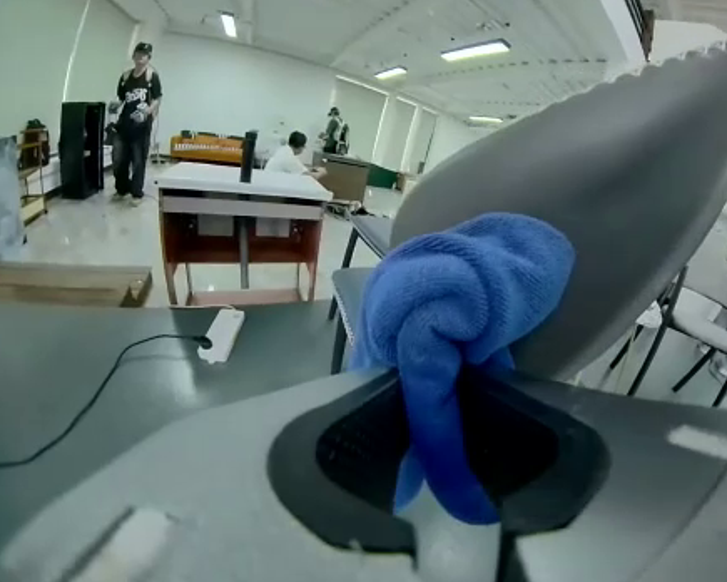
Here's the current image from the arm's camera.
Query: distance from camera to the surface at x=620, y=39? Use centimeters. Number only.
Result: 74.9
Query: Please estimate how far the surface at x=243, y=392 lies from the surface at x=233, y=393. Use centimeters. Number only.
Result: 2.8
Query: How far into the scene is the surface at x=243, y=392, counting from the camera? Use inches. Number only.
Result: 27.8
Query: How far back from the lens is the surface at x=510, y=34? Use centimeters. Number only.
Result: 172.7
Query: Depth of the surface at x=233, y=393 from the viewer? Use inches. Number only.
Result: 27.3
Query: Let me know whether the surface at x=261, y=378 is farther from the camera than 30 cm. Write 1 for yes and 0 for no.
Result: 1
